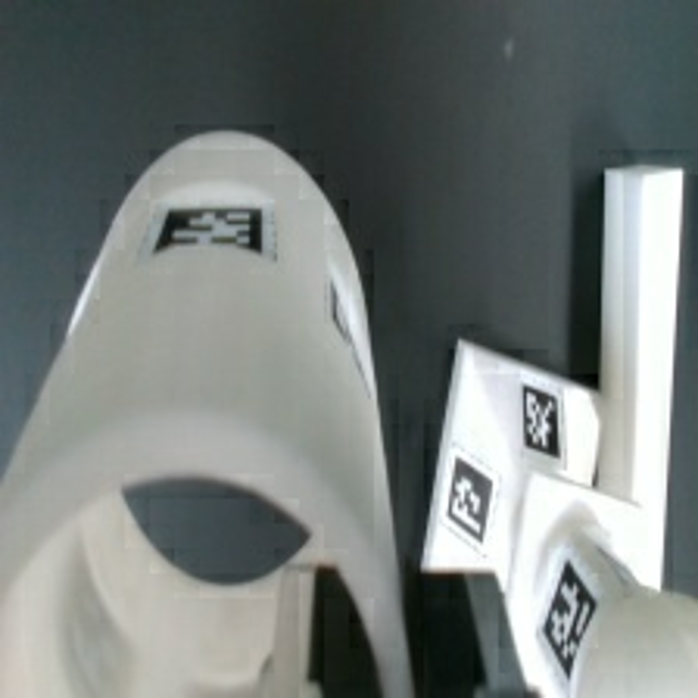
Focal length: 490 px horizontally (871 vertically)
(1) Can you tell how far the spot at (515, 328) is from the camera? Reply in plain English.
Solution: Somewhere near 0.268 metres.
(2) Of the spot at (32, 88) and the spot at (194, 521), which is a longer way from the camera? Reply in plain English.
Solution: The spot at (194, 521) is farther.
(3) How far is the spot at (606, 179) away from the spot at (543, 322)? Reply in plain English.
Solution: ~0.053 metres
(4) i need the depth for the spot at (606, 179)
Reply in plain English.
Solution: The depth is 0.262 metres.
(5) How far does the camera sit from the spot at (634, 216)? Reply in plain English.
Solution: Roughly 0.242 metres.
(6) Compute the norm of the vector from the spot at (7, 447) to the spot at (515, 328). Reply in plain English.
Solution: About 0.259 metres apart.
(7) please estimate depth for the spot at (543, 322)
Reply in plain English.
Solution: Maybe 0.270 metres.
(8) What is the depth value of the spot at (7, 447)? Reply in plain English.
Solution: About 0.237 metres.
